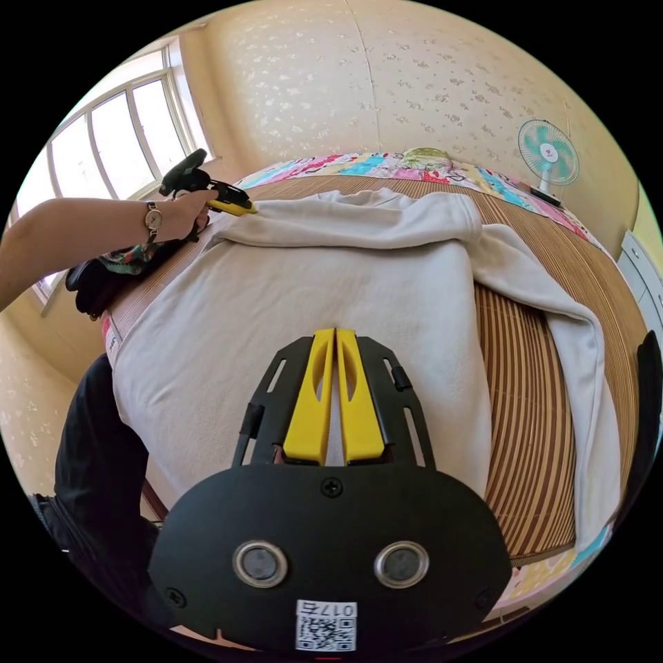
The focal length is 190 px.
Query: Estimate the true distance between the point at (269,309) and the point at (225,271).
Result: 166 mm
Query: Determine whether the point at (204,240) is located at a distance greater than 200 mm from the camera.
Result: yes
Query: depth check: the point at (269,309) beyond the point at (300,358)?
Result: yes
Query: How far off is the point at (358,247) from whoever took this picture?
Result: 280 mm
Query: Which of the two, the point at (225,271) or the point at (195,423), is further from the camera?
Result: the point at (225,271)
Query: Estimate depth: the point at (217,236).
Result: 355 mm
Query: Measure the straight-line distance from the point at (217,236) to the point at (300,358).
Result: 425 mm
